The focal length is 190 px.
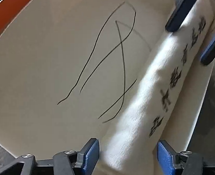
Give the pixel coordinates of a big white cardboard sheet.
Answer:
[46, 51]

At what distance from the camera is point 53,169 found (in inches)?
3.50

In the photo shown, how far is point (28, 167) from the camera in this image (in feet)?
0.254

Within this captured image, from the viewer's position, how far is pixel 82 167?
9.3 centimetres

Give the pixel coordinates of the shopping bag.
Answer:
(155,98)

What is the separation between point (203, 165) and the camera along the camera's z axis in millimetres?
77

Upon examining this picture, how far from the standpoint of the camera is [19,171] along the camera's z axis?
0.269 ft
